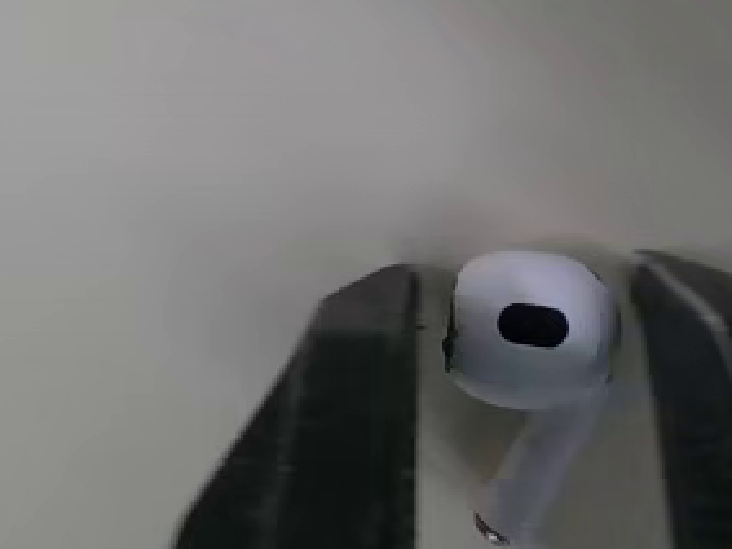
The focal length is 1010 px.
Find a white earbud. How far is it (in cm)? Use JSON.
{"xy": [536, 319], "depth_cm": 9.7}
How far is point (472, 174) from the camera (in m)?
0.10
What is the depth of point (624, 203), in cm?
10.3
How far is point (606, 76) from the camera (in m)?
0.10
